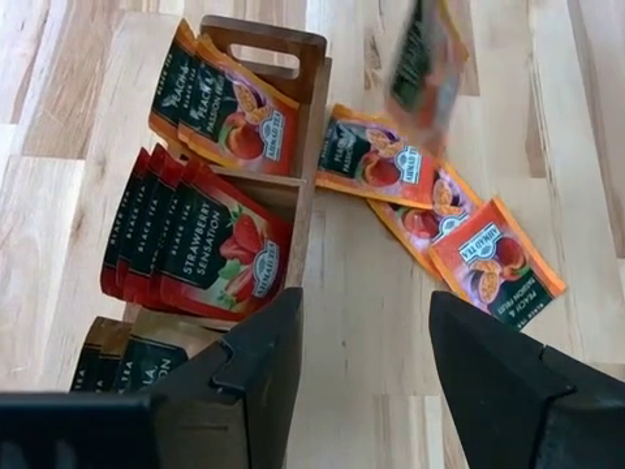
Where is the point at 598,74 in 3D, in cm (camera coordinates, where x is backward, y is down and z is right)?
(-32.5, -12.9, 23.1)

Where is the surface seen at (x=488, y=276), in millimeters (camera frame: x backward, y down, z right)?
(-257, 26, 111)

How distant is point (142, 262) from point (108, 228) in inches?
3.58

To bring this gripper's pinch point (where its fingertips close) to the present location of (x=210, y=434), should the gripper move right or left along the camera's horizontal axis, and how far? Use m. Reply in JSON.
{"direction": "left", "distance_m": 0.027}

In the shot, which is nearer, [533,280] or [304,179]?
[304,179]

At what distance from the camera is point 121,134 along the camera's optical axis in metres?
0.276

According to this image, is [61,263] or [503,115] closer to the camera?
[61,263]

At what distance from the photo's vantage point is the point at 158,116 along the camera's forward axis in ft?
0.677

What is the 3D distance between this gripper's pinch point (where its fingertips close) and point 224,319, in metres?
0.116

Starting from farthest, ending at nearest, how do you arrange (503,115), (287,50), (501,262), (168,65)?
(503,115) → (501,262) → (287,50) → (168,65)

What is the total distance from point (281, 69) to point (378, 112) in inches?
2.95

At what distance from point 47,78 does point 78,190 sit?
0.277ft

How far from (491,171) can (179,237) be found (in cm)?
21.4

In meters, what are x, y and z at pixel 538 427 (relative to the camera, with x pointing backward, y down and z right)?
(-0.060, 0.029, 0.033)

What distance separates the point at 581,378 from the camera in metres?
0.061

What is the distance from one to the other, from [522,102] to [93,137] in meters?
0.302

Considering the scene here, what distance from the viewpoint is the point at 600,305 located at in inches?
10.43

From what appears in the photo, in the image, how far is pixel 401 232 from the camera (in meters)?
0.266

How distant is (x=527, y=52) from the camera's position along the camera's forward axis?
325mm

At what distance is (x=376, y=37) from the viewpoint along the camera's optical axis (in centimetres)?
31.7

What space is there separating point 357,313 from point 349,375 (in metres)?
0.036

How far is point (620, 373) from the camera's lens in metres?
0.252

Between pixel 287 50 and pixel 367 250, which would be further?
pixel 367 250

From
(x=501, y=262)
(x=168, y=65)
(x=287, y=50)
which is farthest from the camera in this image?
(x=501, y=262)

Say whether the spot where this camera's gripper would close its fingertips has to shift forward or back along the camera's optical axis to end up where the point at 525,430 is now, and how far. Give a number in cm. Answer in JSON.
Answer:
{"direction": "back", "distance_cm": 4.6}

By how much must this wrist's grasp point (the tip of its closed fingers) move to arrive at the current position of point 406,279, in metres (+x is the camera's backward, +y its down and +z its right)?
(-0.152, 0.008, 0.043)

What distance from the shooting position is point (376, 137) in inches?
11.08
